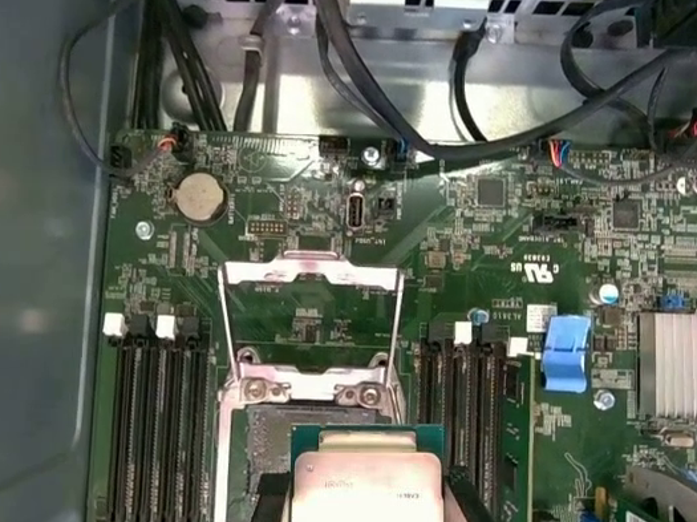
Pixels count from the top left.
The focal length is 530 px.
Let me know the depth of the spot at pixel (599, 419). Report lengths in cm. Leave out the unit.

21.7

Let me know the depth of the spot at pixel (344, 191). Report lengths in cm. Leave out the unit.

22.5

Let me know the depth of the spot at pixel (89, 209). Report lengths in cm. Leave out the unit.

21.0

